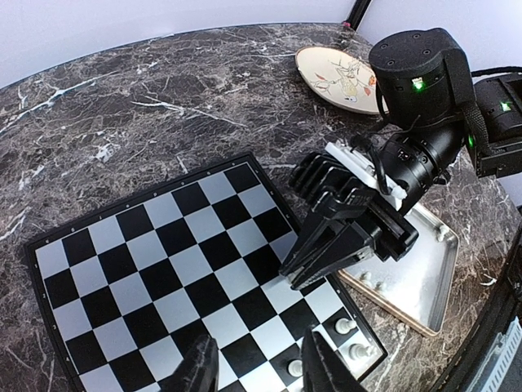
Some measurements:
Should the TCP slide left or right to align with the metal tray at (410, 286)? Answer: Right
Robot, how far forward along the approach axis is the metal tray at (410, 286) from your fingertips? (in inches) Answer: 6.7 in
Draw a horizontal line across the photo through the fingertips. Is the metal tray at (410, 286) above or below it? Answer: Above
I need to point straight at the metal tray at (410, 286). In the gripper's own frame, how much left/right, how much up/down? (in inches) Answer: Right 7.6 in and down 5.4 in
